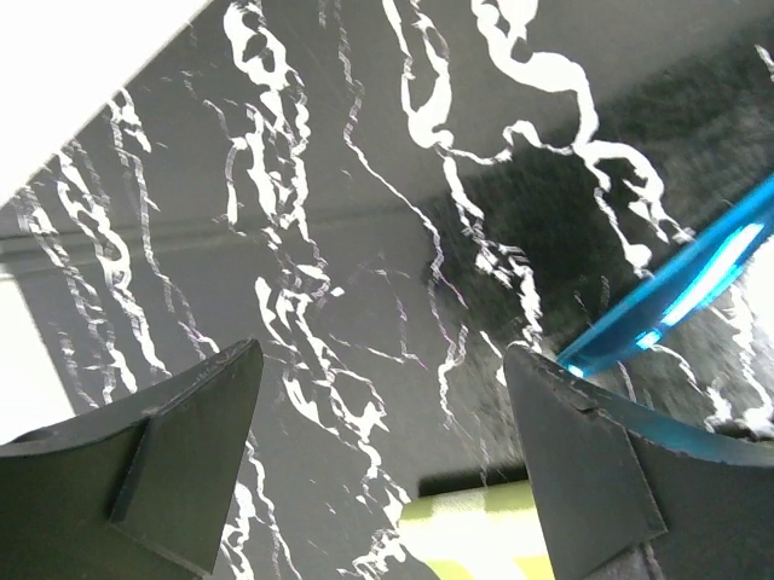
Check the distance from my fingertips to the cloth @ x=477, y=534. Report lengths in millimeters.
97 mm.
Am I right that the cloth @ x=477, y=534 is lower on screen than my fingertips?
Yes.
